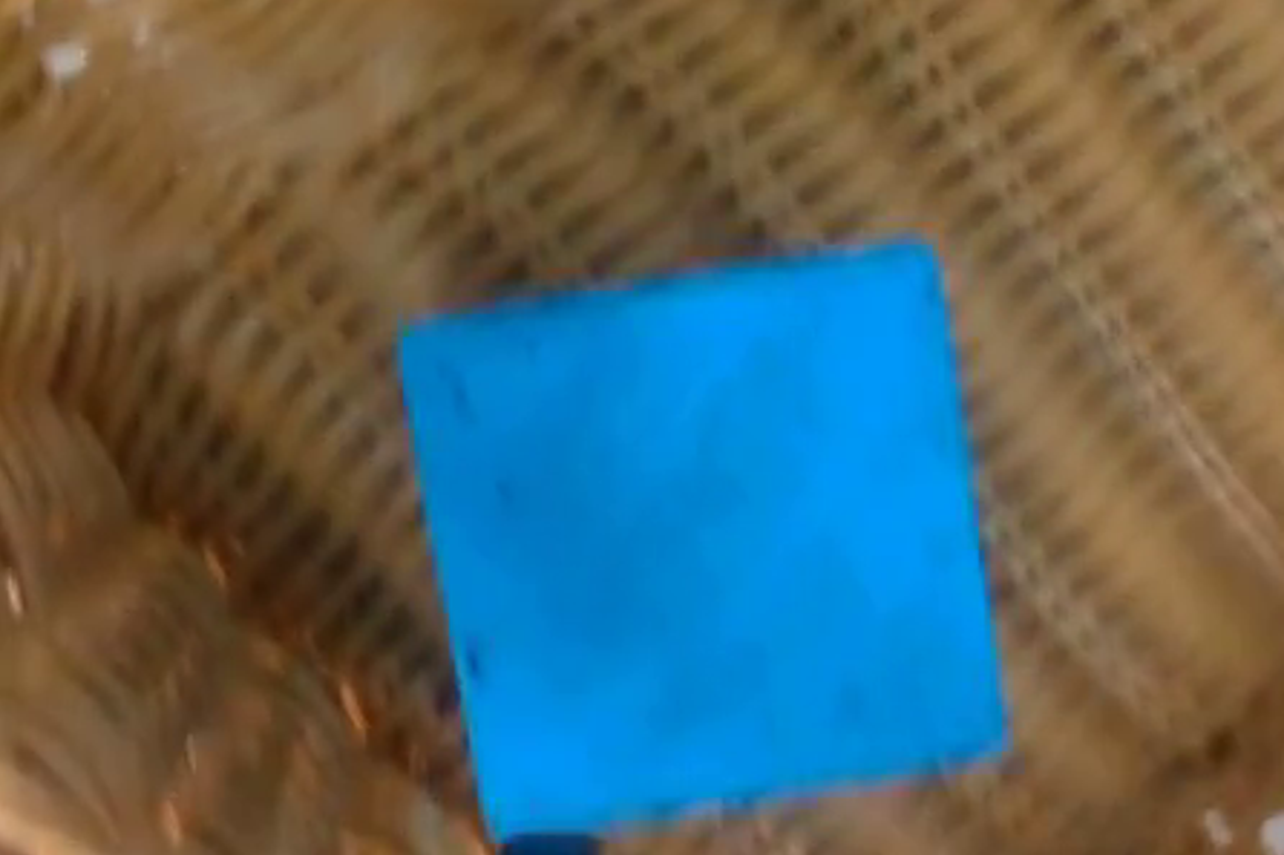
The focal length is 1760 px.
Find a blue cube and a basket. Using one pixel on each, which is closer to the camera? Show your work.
Blue cube: pixel (701, 479), depth ~ 15.9 cm
Basket: pixel (277, 47), depth ~ 19.8 cm
Compare the depths: 15.9 < 19.8
Answer: blue cube
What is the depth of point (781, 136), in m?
0.215
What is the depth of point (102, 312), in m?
0.204
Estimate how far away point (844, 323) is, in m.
0.159
